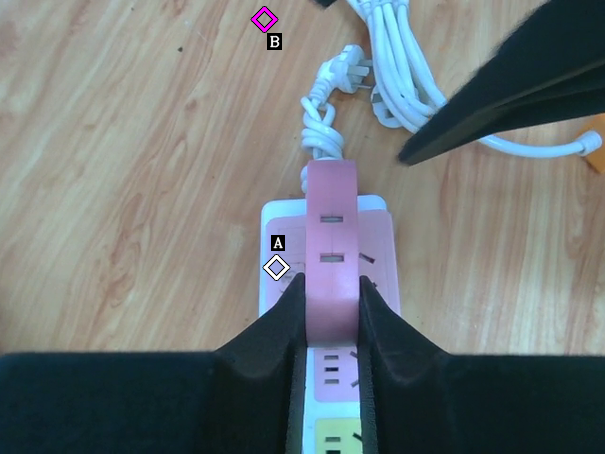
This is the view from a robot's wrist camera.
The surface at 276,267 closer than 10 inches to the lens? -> yep
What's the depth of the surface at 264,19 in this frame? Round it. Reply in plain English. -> Depth: 14 inches.
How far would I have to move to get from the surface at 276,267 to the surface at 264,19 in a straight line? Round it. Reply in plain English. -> roughly 10 inches
